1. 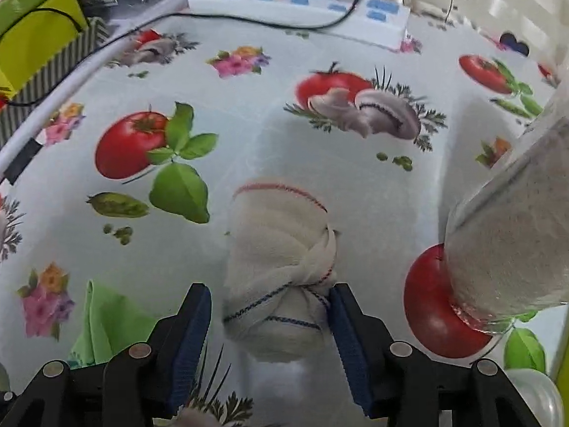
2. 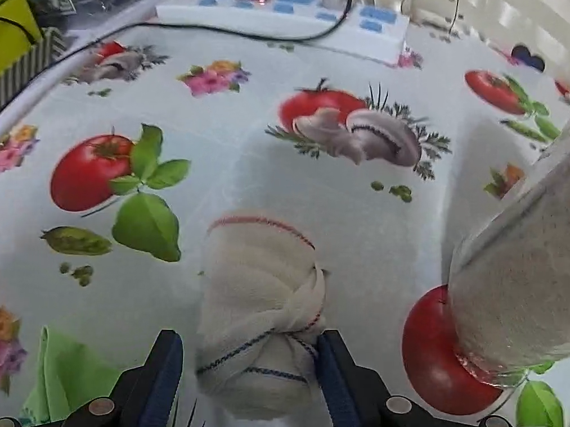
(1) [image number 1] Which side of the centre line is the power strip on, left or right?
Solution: Right.
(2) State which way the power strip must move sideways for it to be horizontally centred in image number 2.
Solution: Left.
